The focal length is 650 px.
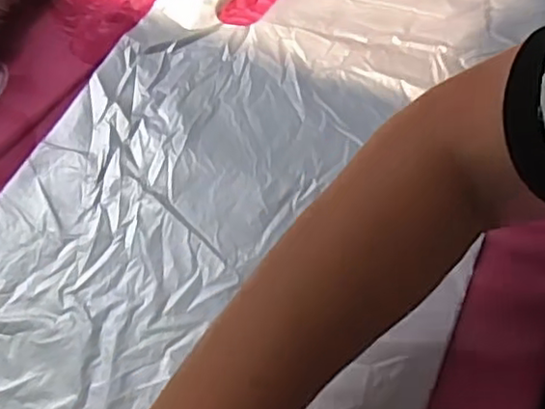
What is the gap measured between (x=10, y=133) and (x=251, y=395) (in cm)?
29.2

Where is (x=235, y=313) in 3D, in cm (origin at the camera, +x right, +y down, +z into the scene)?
(-1.7, 4.9, 30.1)

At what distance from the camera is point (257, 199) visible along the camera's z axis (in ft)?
1.424

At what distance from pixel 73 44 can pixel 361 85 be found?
0.233 metres

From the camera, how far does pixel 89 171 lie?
1.471 feet

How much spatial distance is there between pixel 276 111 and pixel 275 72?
0.118 feet

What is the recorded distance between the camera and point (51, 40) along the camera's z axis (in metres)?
0.510

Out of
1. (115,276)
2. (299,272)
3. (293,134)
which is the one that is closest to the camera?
(299,272)

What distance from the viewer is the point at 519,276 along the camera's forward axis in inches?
16.02

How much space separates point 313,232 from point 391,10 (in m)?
0.283

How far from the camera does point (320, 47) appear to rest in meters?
0.497

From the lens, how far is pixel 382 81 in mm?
476

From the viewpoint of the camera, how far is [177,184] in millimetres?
438

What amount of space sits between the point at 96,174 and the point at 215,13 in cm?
17.0

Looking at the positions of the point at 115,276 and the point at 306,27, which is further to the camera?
the point at 306,27

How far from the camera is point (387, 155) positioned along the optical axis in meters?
0.299

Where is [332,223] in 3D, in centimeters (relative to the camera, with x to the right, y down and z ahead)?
(2.7, 0.8, 29.8)

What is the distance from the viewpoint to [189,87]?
48.2 centimetres

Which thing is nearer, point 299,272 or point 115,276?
point 299,272

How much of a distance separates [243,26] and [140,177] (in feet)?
0.520

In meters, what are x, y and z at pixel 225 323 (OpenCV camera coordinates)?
(-0.022, 0.053, 0.300)

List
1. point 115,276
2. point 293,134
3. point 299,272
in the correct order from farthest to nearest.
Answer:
point 293,134 > point 115,276 > point 299,272
